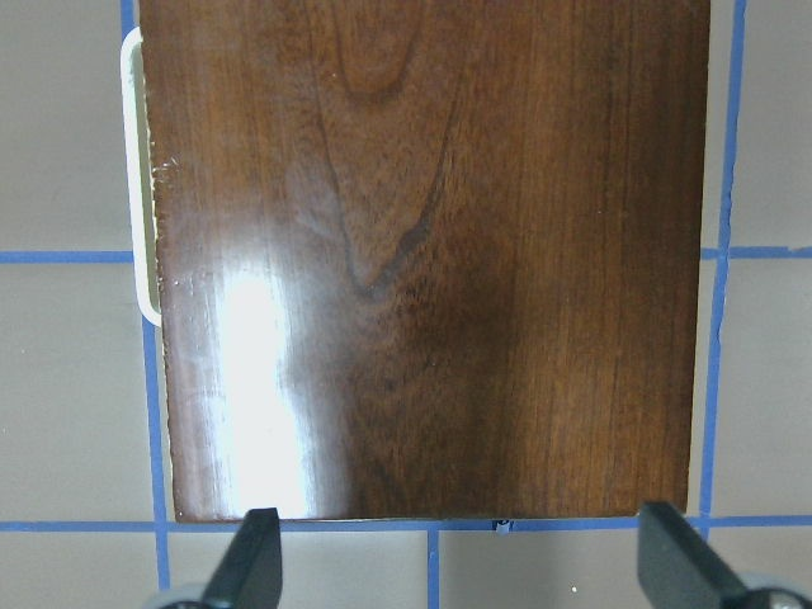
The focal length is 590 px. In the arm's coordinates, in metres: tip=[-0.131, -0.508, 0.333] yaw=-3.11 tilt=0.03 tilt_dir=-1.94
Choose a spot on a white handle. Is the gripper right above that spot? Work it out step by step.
White handle: at (131, 76)
Where the gripper would land: (434, 401)
Offset right in the picture ≈ -0.160 m
Offset up in the picture ≈ 0.171 m
Picture right, in the arm's axes = (cos(yaw), sin(yaw)) = (cos(-3.11), sin(-3.11)) = (-1.000, -0.032)
Picture up, in the arm's axes = (-sin(yaw), cos(yaw)) = (0.032, -1.000)
Move = offset right * picture right + offset up * picture up = -0.160 * (-1.000, -0.032) + 0.171 * (0.032, -1.000) = (0.165, -0.166) m
New position = tip + move = (-0.131, -0.508) + (0.165, -0.166) = (0.034, -0.674) m
Length of the move = sqrt(0.165^2 + (-0.166)^2) = 0.234 m
Lined up (within 0.02 m)? 0.234 >= 0.02, so no
